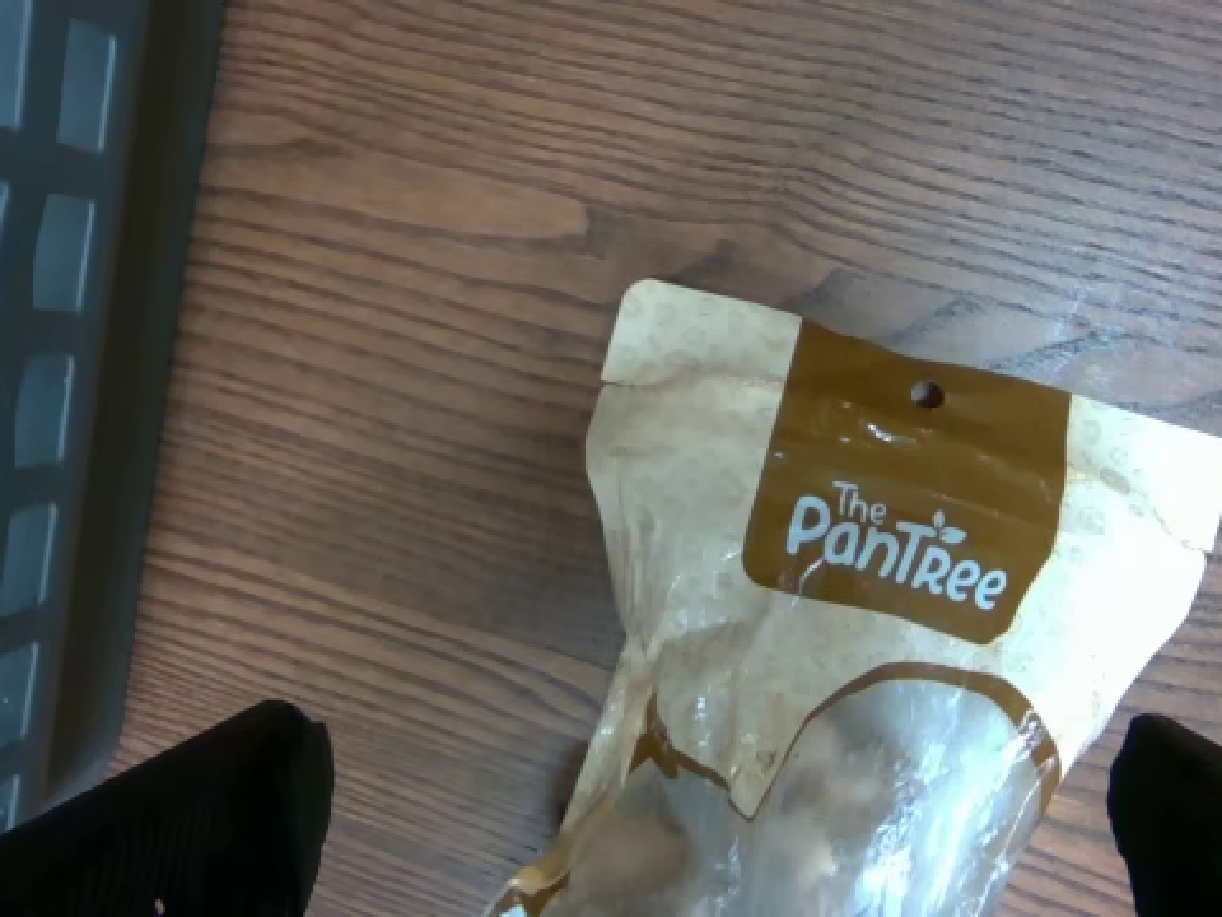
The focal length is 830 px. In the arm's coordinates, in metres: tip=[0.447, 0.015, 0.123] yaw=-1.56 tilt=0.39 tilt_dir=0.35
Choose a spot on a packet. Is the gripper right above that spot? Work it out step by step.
Packet: at (915, 531)
Going straight down, the gripper lands at: (761, 578)
Gap right in the image ≈ 0.034 m
Gap up in the image ≈ 0.011 m
Image right, in the arm's axes = (cos(yaw), sin(yaw)) = (cos(-1.56), sin(-1.56)) = (0.011, -1.000)
Image up, in the arm's axes = (-sin(yaw), cos(yaw)) = (1.000, 0.011)
Move = gap right · image right + gap up · image up = 0.034 · (0.011, -1.000) + 0.011 · (1.000, 0.011) = (0.011, -0.034) m
New position = tip + move = (0.447, 0.015) + (0.011, -0.034) = (0.458, -0.019) m
Length of the move = √(0.011² + (-0.034)²) = 0.036 m
Lined up (within 0.02 m)? 0.036 ≥ 0.02, so no
